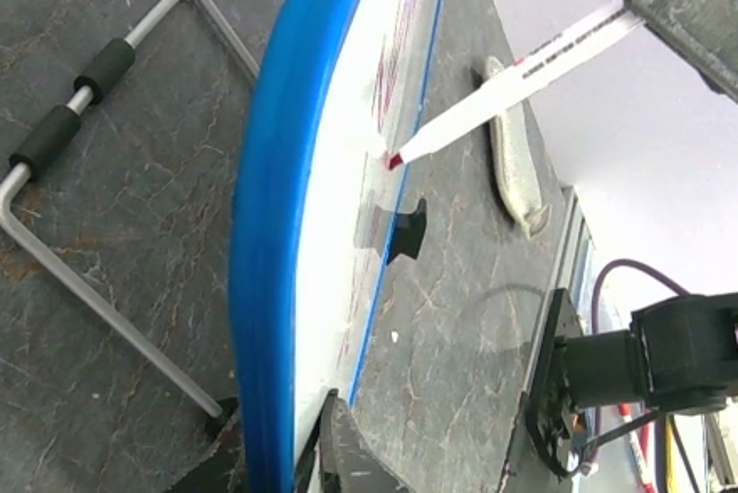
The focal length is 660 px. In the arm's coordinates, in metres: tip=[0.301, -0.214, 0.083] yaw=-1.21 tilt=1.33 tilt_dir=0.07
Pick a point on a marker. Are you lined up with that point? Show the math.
Marker: at (609, 24)
Going straight down, the gripper lands at: (89, 452)
Gap right in the picture ≈ 0.049 m
Gap up in the picture ≈ 0.104 m
Picture right, in the arm's axes = (cos(yaw), sin(yaw)) = (cos(-1.21), sin(-1.21)) = (0.353, -0.936)
Picture up, in the arm's axes = (-sin(yaw), cos(yaw)) = (0.936, 0.353)
Move = gap right · picture right + gap up · picture up = 0.049 · (0.353, -0.936) + 0.104 · (0.936, 0.353) = (0.115, -0.009) m
New position = tip + move = (0.301, -0.214) + (0.115, -0.009) = (0.416, -0.223) m
Length of the move = √(0.115² + (-0.009)²) = 0.115 m
Lined up (within 0.02 m)? 0.115 ≥ 0.02, so no
